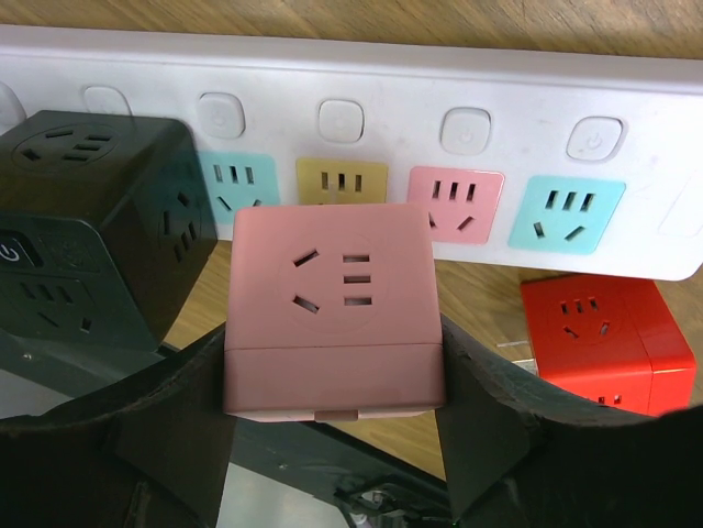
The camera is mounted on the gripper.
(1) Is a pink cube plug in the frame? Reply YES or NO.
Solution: YES.
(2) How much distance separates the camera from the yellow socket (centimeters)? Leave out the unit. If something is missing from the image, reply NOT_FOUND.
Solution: 16.9
